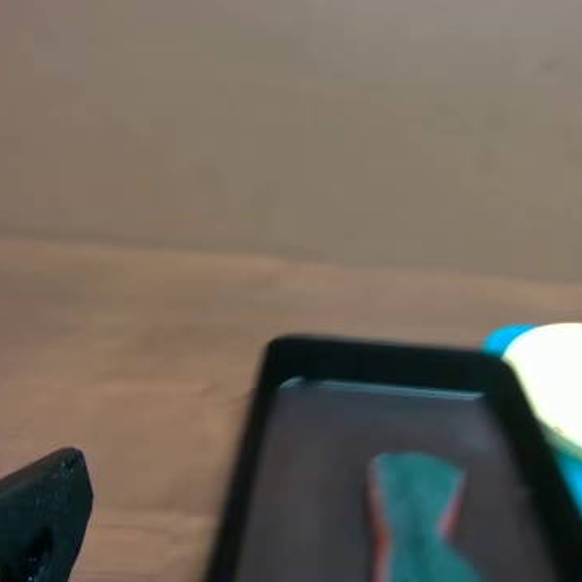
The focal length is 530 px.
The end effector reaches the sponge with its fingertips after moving 4.1 cm right, 15.7 cm down and 14.9 cm forward.
